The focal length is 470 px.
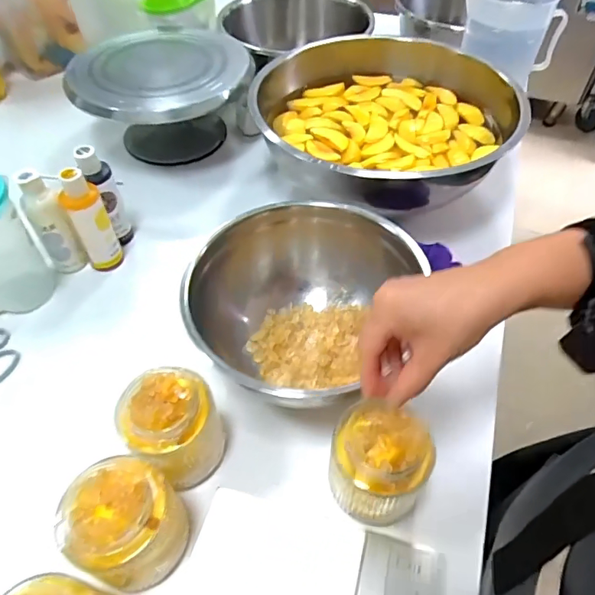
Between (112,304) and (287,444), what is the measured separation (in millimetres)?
301

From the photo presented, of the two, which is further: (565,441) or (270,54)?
(270,54)

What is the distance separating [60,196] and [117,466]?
35.2 centimetres

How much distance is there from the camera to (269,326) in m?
0.588

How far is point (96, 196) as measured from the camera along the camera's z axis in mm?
601

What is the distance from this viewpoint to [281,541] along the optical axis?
44.2 centimetres

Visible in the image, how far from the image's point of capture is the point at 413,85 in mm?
809

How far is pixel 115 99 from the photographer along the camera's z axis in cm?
71.6

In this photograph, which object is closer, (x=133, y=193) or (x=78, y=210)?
(x=78, y=210)

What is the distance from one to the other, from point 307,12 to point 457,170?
2.276ft

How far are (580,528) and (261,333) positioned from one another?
0.380m

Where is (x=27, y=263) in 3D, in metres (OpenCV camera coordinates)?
(-0.364, -0.046, 0.642)

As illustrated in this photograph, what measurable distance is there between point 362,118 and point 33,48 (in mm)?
769

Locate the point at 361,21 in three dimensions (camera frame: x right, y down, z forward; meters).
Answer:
(0.137, -0.593, 1.018)

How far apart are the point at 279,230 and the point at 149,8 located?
2.153 feet

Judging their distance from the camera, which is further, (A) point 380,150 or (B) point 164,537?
(A) point 380,150

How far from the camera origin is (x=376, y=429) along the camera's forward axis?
0.395 m

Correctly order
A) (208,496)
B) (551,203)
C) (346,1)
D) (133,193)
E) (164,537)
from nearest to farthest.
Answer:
1. (164,537)
2. (208,496)
3. (133,193)
4. (346,1)
5. (551,203)

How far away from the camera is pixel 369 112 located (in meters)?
0.756

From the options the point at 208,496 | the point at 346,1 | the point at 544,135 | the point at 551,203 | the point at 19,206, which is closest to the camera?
the point at 208,496

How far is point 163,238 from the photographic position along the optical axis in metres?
0.732

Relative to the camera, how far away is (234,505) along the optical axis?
45.3cm

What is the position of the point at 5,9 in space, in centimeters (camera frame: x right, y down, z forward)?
(-58.6, -57.9, 95.4)
